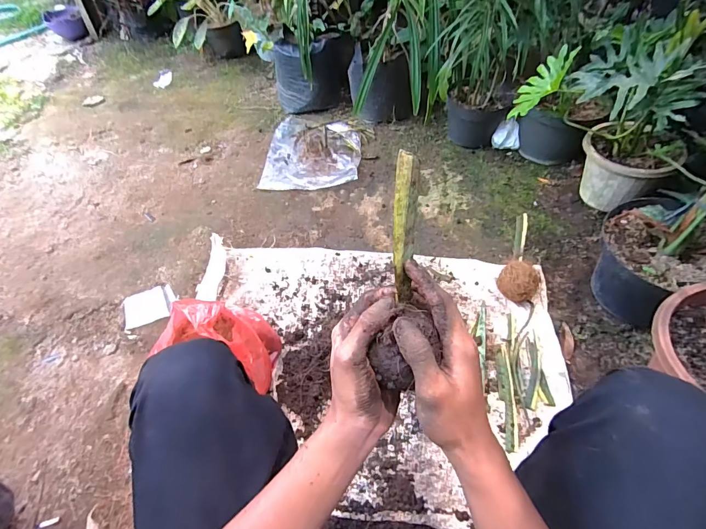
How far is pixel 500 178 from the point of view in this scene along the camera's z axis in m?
1.272

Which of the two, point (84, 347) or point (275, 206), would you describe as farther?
point (275, 206)

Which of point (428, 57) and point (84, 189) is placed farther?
point (84, 189)

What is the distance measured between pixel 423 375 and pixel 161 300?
2.981 feet

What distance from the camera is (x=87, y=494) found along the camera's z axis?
2.453 feet

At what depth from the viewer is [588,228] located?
1112mm

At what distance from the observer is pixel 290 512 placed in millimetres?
300

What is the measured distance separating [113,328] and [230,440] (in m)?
0.785

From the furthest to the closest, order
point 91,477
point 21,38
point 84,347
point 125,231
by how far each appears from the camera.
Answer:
point 21,38
point 125,231
point 84,347
point 91,477

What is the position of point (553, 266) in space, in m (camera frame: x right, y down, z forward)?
(0.537, 0.005, 1.029)

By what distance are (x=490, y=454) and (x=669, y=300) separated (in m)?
0.624

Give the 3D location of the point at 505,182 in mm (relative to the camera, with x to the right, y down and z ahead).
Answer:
(499, -268, 1257)

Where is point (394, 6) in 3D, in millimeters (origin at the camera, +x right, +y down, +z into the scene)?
(134, -823, 1228)

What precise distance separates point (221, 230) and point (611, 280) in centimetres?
103.6

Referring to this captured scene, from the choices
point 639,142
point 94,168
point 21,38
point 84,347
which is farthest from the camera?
point 21,38

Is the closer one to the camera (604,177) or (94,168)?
(604,177)

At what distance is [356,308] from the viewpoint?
0.355 m

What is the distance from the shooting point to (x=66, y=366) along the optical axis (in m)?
0.912

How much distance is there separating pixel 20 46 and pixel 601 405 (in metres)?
2.603

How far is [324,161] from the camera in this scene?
1349mm

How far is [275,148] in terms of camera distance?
1387 mm

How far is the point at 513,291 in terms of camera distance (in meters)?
0.931

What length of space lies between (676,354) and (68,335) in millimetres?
1291
